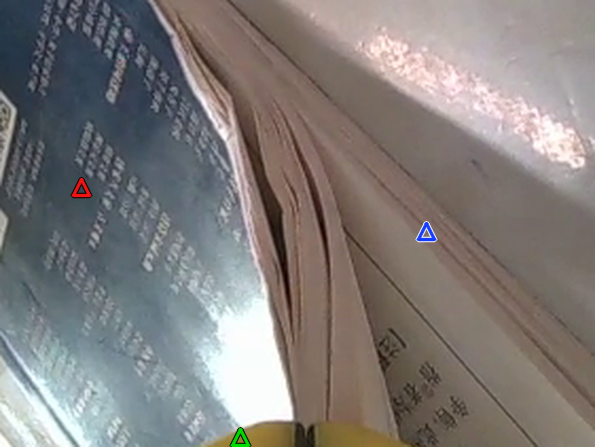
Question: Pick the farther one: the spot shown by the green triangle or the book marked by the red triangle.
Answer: the book marked by the red triangle

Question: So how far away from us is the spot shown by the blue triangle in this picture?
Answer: 4.5 inches

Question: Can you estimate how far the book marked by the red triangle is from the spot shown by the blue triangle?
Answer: 2.9 inches

